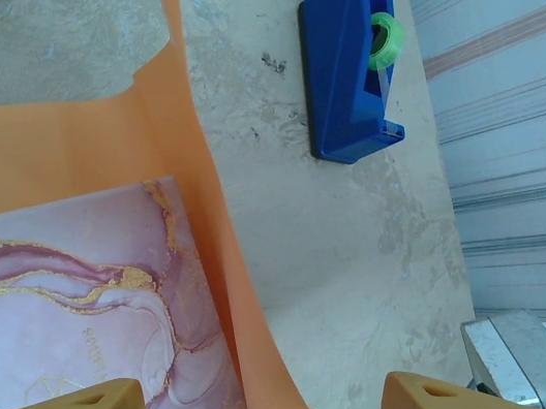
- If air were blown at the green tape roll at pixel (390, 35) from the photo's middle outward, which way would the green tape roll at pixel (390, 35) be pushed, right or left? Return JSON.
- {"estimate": "right"}
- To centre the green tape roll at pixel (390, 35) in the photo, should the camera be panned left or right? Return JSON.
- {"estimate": "right"}
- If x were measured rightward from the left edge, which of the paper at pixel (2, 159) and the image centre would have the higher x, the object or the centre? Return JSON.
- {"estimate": "the centre"}
